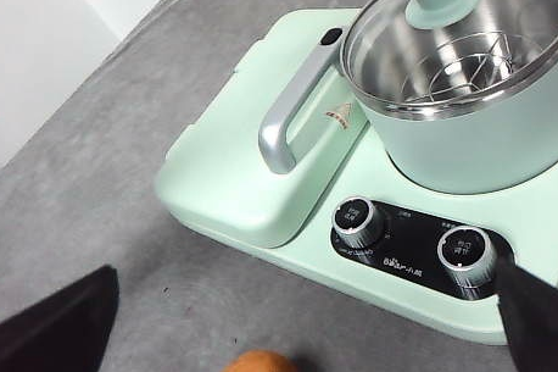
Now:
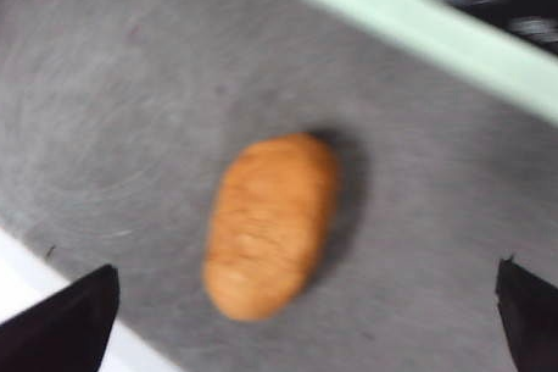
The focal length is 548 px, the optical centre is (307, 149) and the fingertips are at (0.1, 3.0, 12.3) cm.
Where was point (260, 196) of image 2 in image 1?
out of view
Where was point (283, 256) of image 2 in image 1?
out of view
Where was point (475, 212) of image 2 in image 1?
out of view
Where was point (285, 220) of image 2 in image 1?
out of view
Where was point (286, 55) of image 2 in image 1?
[278, 312]
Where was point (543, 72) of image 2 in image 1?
[398, 286]
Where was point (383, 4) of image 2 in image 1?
[318, 262]
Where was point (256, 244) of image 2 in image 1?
out of view
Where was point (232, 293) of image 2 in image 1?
out of view
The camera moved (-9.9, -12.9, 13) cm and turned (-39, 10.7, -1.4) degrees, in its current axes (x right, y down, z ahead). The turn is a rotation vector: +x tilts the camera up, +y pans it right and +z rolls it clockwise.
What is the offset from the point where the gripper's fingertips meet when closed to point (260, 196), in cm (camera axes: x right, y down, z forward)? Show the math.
Same point in image 1: out of view, so can't triangulate
Depth ≈ 24.5 cm
Right of the camera = (x - centre x) * depth / focal length = (260 - 307) * 24.5 / 548 = -2.1 cm
Down from the camera = (y - centre y) * depth / focal length = (196 - 149) * 24.5 / 548 = 2.1 cm
From the fingertips = (right, down, depth) - fingertips = (-2.1, 2.1, 24.5) - (0.1, 3.0, 12.3) = (-2.2, -0.9, 12.2) cm
Between the fingers? no
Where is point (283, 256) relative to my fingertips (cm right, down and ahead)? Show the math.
Same point in image 1: out of view, so can't triangulate
Depth ≈ 24.3 cm
Right of the camera = (x - centre x) * depth / focal length = (283 - 307) * 24.3 / 548 = -1.1 cm
Down from the camera = (y - centre y) * depth / focal length = (256 - 149) * 24.3 / 548 = 4.7 cm
From the fingertips = (right, down, depth) - fingertips = (-1.1, 4.7, 24.3) - (0.1, 3.0, 12.3) = (-1.2, 1.7, 12.0) cm
Between the fingers? no
